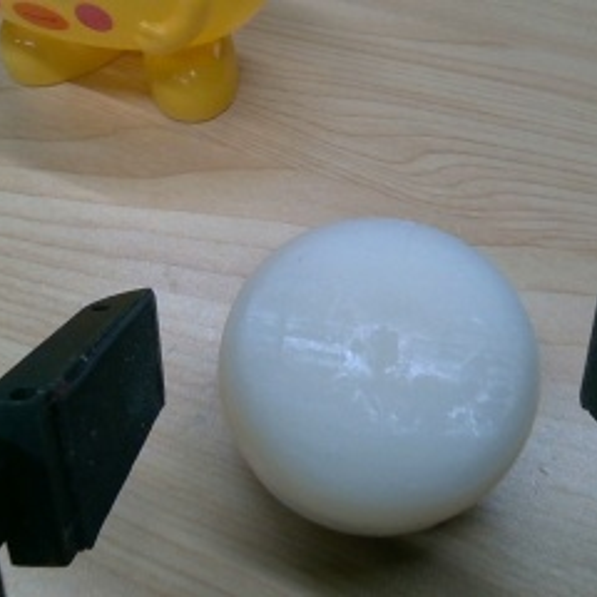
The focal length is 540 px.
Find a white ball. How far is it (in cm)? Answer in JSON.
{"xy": [376, 356], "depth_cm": 10.2}
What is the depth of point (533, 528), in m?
0.123
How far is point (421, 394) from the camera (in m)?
0.099
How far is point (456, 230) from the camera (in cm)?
16.6
